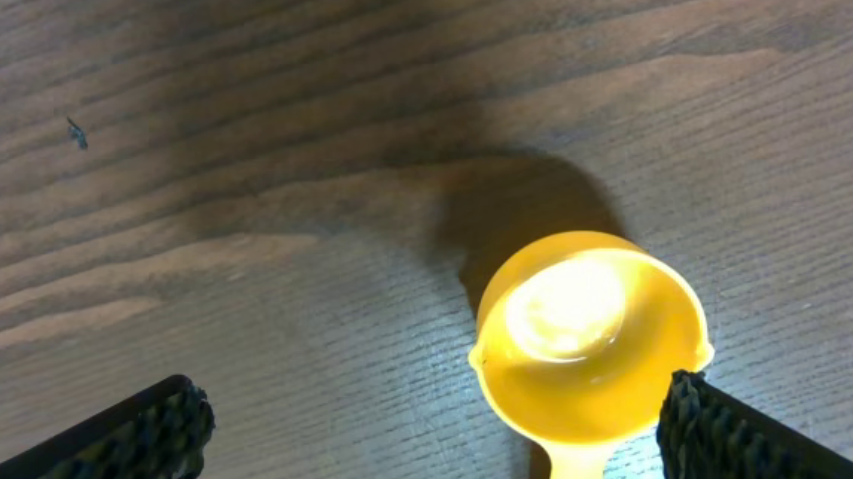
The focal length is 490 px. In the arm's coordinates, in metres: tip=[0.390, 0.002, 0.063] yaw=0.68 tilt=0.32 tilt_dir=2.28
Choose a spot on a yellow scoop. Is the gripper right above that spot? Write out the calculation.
Yellow scoop: at (591, 320)
Going straight down, the gripper lands at: (438, 307)
Gap right in the image ~ 0.052 m
Gap up in the image ~ -0.002 m
Image right, in the arm's axes = (cos(yaw), sin(yaw)) = (cos(0.68), sin(0.68)) = (0.778, 0.629)
Image up, in the arm's axes = (-sin(yaw), cos(yaw)) = (-0.629, 0.778)
Move = gap right * image right + gap up * image up = 0.052 * (0.778, 0.629) + (-0.002) * (-0.629, 0.778) = (0.042, 0.031) m
New position = tip + move = (0.390, 0.002) + (0.042, 0.031) = (0.432, 0.033) m
Length of the move = sqrt(0.042**2 + 0.031**2) = 0.052 m
Lined up (within 0.02 m)? 0.052 >= 0.02, so no
